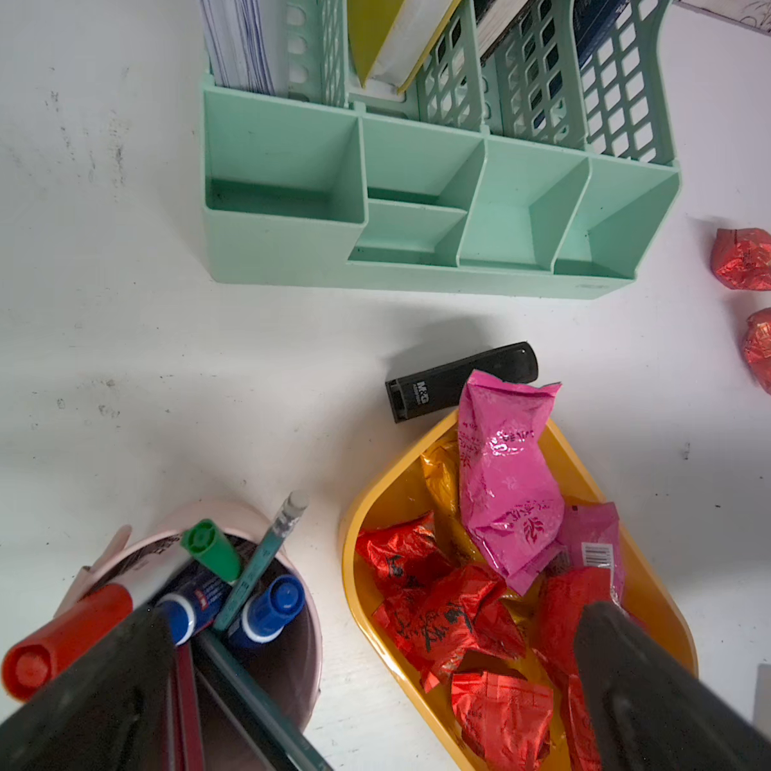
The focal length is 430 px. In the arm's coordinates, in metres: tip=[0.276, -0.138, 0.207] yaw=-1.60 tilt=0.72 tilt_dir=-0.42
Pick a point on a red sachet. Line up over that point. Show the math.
Red sachet: pixel (501, 708)
Going straight down, the gripper lands at: (282, 520)
Offset right in the picture ≈ 0.114 m
Offset up in the picture ≈ -0.090 m
Picture right, in the arm's axes = (cos(yaw), sin(yaw)) = (cos(-1.60), sin(-1.60)) = (-0.029, -1.000)
Picture up, in the arm's axes = (-sin(yaw), cos(yaw)) = (1.000, -0.029)
Move = offset right * picture right + offset up * picture up = 0.114 * (-0.029, -1.000) + (-0.090) * (1.000, -0.029) = (-0.093, -0.111) m
Target = tip + move = (0.276, -0.138) + (-0.093, -0.111) = (0.183, -0.249) m
Distance to move = sqrt((-0.093)^2 + (-0.111)^2) = 0.145 m
Lined up to begin with (within 0.02 m)? 0.145 >= 0.02, so no
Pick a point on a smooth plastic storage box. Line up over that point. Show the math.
Smooth plastic storage box: pixel (501, 183)
Going straight down, the gripper lands at: (282, 520)
Offset right in the picture ≈ 0.144 m
Offset up in the picture ≈ 0.221 m
Picture right, in the arm's axes = (cos(yaw), sin(yaw)) = (cos(-1.60), sin(-1.60)) = (-0.029, -1.000)
Picture up, in the arm's axes = (-sin(yaw), cos(yaw)) = (1.000, -0.029)
Move = offset right * picture right + offset up * picture up = 0.144 * (-0.029, -1.000) + 0.221 * (1.000, -0.029) = (0.217, -0.150) m
Target = tip + move = (0.276, -0.138) + (0.217, -0.150) = (0.493, -0.288) m
Distance to move = sqrt(0.217^2 + (-0.150)^2) = 0.264 m
Lined up to begin with (within 0.02 m)? 0.264 >= 0.02, so no
